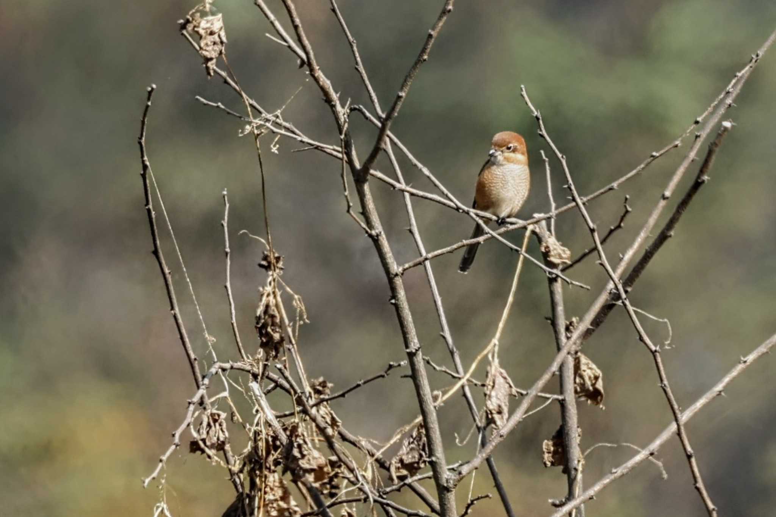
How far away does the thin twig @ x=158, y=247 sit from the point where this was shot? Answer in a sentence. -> From where the picture was taken, the thin twig @ x=158, y=247 is about 1.63 m away.
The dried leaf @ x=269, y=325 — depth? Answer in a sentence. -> The camera sees the dried leaf @ x=269, y=325 at a depth of 1.52 m.
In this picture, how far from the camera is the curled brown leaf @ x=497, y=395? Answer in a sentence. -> The estimated depth of the curled brown leaf @ x=497, y=395 from the camera is 1.61 m.
